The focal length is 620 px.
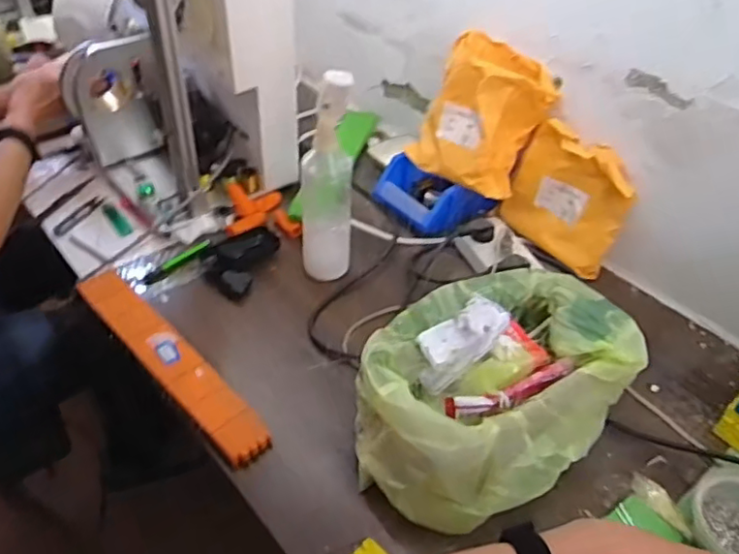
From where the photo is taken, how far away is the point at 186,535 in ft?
3.91

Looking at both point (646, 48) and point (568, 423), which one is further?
point (646, 48)

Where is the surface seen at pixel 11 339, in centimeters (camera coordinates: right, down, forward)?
(-50.8, 8.9, 86.2)

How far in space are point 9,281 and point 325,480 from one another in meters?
0.74

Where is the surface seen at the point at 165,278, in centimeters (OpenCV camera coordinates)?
(-27.4, 0.2, 82.3)

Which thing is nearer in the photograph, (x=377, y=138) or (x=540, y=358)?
(x=540, y=358)

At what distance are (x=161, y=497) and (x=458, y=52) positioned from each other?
0.96m

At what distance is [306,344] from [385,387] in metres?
0.20

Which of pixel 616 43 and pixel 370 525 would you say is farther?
pixel 616 43

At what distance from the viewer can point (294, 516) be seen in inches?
23.22

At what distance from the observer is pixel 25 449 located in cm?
84.9

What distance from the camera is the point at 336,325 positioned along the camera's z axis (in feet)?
2.48

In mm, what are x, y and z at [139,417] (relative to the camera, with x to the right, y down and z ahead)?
(-446, 274, 1188)

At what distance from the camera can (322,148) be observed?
71.3 cm

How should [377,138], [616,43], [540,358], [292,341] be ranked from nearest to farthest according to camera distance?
[540,358] < [292,341] < [616,43] < [377,138]

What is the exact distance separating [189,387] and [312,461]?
15.5 centimetres

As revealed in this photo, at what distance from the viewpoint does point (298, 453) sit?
2.112ft

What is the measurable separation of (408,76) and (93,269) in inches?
22.45

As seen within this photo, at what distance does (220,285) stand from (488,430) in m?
0.41

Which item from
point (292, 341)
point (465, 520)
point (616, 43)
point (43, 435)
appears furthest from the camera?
point (616, 43)

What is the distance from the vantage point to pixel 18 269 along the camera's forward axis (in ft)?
3.49

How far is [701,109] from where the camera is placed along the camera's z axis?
0.68 metres

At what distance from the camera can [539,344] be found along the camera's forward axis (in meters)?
0.65
